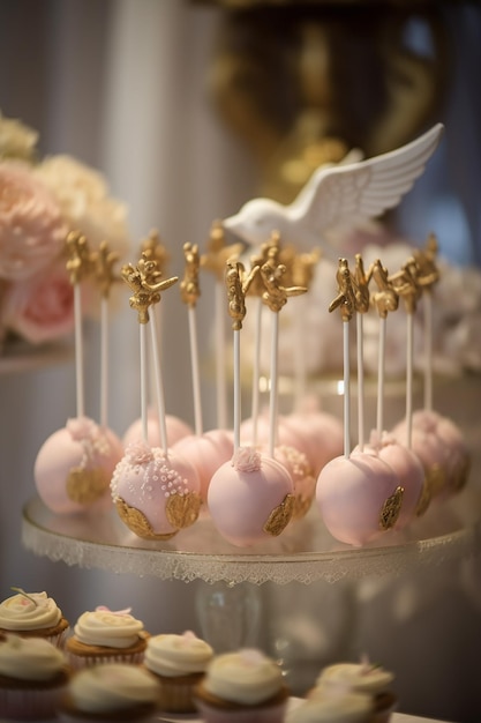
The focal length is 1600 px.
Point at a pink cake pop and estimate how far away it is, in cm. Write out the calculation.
Location: (145, 466)
Endpoints: (143, 255), (159, 537)
Span in the image = √((159 − 143)² + (537 − 255)²) = 282 px
Actual span ≈ 13.9 cm
Distance = focal length × actual span / span in the image = 1600 × 13.9 / 282 = 78.9 cm
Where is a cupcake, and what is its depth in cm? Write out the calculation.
Location: (111, 695)
Endpoints: (62, 700), (158, 691)
Span in the image = √((158 − 62)² + (700 − 691)²) = 96 px
Actual span ≈ 4.1 cm
Distance = focal length × actual span / span in the image = 1600 × 4.1 / 96 = 68.3 cm
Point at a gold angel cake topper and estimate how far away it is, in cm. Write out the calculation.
Location: (145, 285)
Endpoints: (144, 253), (145, 322)
Span in the image = √((145 − 144)² + (322 − 253)²) = 69 px
Actual span ≈ 3.4 cm
Distance = focal length × actual span / span in the image = 1600 × 3.4 / 69 = 78.8 cm
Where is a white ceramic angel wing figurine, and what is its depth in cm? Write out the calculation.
Location: (338, 195)
Endpoints: (241, 237), (442, 133)
Span in the image = √((442 − 241)² + (237 − 133)²) = 226 px
Actual span ≈ 12.6 cm
Distance = focal length × actual span / span in the image = 1600 × 12.6 / 226 = 89.2 cm
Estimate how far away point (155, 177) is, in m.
1.195
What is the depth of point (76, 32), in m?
1.174
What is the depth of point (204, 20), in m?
1.192
